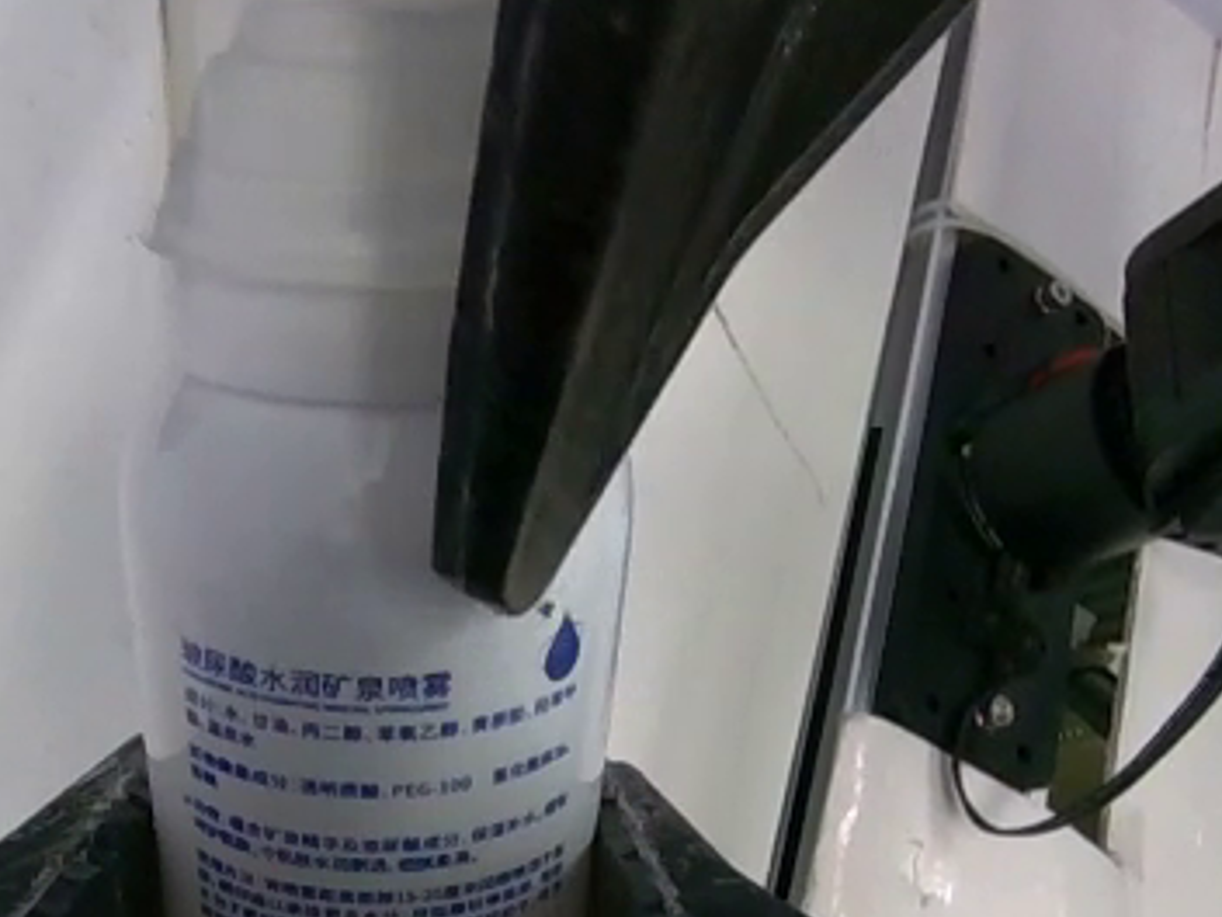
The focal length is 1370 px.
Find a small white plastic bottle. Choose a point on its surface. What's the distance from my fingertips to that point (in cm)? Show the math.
Where the fingertips would meet: at (381, 787), depth ~ 14.9 cm
Small white plastic bottle: at (380, 745), depth ~ 10.5 cm
Ahead = object depth - fingertip depth = 10.5 - 14.9 = -4.4 cm
Right of the fingertips ~ 0.2 cm
Down from the fingertips ~ -0.8 cm
Distance = sqrt(ahead**2 + right**2 + down**2) = sqrt((-4.4)**2 + 0.2**2 + (-0.8)**2) = 4.5 cm
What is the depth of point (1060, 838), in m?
0.447
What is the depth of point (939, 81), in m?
0.531
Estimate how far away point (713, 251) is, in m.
0.081
